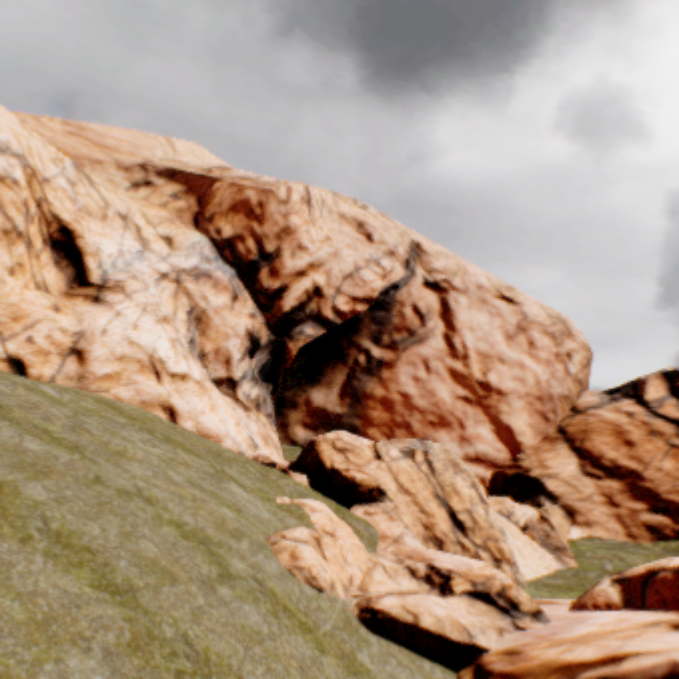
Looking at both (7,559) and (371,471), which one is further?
(371,471)

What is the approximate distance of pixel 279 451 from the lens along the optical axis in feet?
98.4

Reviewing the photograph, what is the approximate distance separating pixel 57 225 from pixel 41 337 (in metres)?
5.36

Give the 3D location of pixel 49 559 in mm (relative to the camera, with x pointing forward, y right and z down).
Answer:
(9836, -4731, 3590)

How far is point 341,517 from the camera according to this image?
20.2 metres

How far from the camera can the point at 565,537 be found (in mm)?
31628

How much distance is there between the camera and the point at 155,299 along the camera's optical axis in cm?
2846

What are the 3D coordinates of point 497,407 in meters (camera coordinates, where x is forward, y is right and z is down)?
(38.81, 9.32, 4.21)

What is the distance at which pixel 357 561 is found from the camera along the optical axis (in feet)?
53.1

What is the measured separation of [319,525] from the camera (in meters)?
18.5

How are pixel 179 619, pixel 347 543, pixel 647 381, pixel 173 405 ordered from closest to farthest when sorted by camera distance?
pixel 179 619
pixel 347 543
pixel 173 405
pixel 647 381

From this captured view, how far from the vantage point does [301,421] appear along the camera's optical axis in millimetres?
35437

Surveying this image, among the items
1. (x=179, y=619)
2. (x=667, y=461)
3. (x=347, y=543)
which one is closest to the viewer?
(x=179, y=619)

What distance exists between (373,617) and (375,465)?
10313mm

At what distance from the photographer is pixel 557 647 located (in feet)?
44.0

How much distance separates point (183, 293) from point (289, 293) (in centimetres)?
583

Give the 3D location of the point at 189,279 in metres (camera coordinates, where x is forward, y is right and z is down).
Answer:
(31.51, -7.49, -2.86)

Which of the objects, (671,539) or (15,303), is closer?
(15,303)

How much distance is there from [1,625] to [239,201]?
1117 inches

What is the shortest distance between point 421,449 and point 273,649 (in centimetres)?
1530

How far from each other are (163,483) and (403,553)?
7674mm

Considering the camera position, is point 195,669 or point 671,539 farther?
point 671,539

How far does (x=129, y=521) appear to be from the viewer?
12.2 m
